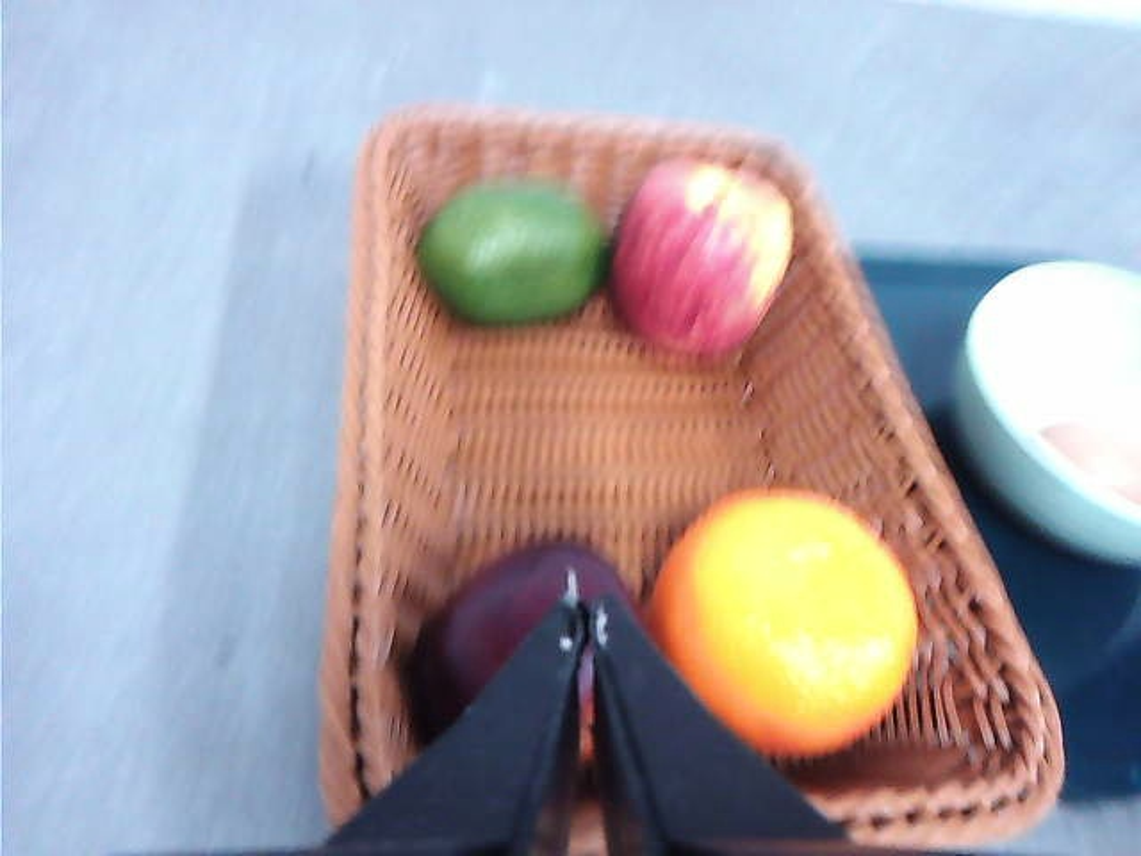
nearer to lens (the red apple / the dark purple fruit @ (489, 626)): dark purple fruit
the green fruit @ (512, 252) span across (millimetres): 78
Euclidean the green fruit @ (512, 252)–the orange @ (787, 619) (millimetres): 173
